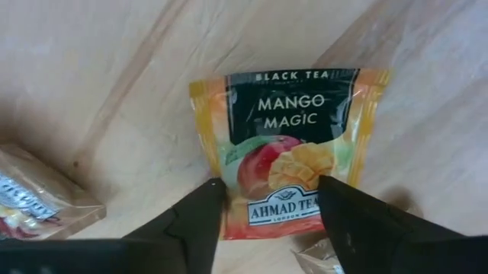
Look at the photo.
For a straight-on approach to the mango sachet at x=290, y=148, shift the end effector 0.006m right and 0.022m up.
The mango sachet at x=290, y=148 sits 0.089m from the camera.
